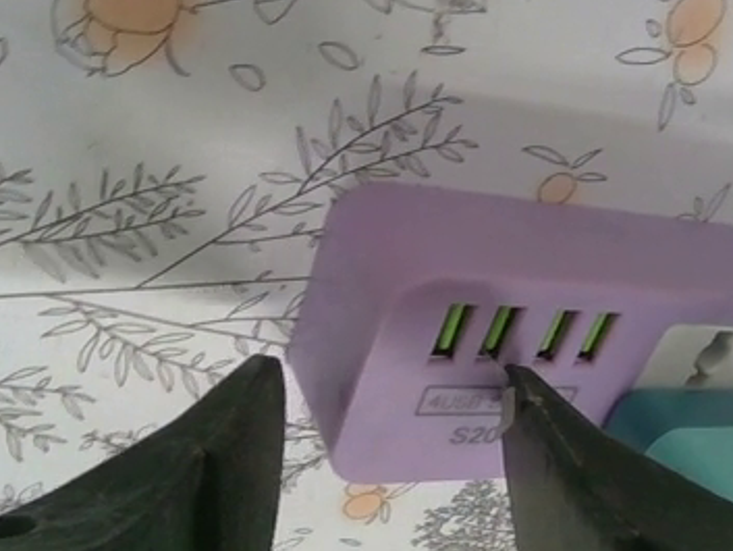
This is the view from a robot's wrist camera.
What lateral offset do the fingertips have to make up to be aligned with the teal plug at (x=725, y=439)? -> Right by 6.5 centimeters.
